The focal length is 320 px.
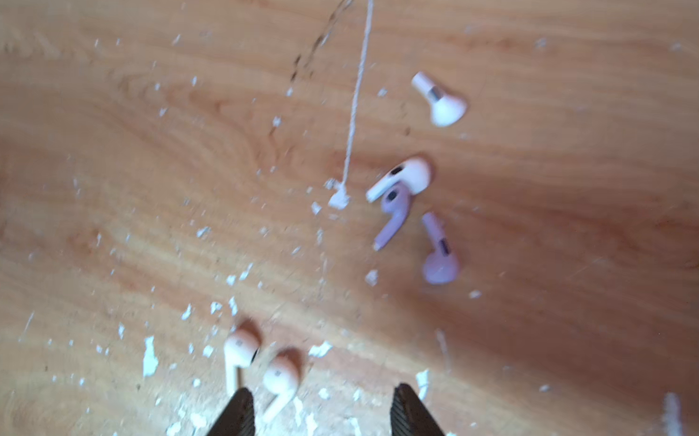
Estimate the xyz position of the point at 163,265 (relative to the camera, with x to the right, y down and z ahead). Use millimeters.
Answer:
(-113, 27, 183)

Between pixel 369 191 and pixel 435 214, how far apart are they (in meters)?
0.036

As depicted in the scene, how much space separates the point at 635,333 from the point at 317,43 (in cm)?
21.1

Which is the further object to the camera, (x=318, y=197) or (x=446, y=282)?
(x=318, y=197)

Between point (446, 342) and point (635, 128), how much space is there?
0.434 feet

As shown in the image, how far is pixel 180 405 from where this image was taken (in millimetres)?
170

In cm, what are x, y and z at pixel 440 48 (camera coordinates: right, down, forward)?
(5.0, -8.8, 18.2)

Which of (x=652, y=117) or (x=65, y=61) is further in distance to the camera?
(x=65, y=61)

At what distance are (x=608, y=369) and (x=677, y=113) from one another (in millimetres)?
117

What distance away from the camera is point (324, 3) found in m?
0.194

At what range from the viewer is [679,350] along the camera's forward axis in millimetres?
149

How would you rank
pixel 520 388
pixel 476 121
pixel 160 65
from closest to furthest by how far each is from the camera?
pixel 520 388
pixel 476 121
pixel 160 65

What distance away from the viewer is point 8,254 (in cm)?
19.8

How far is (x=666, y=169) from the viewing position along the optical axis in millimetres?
160

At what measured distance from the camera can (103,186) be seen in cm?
19.6

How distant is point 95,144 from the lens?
0.201m

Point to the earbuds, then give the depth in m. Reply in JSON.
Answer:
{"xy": [281, 377], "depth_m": 0.155}

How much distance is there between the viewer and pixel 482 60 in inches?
7.01
